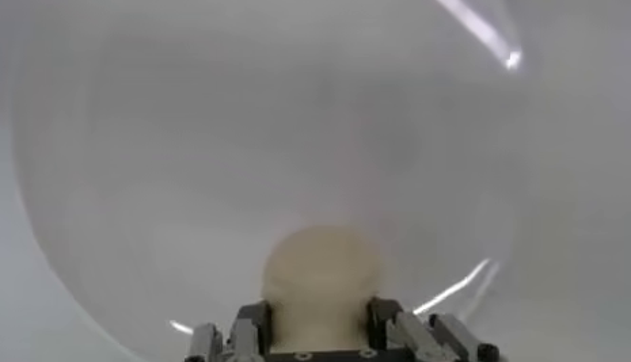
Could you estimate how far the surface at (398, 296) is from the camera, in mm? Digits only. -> 297
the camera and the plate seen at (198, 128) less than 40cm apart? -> Yes
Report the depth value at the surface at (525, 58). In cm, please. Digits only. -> 32.4
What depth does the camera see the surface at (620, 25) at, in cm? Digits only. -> 34.1
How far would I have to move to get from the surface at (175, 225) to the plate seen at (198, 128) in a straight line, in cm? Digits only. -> 6.3
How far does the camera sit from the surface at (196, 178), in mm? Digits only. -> 278
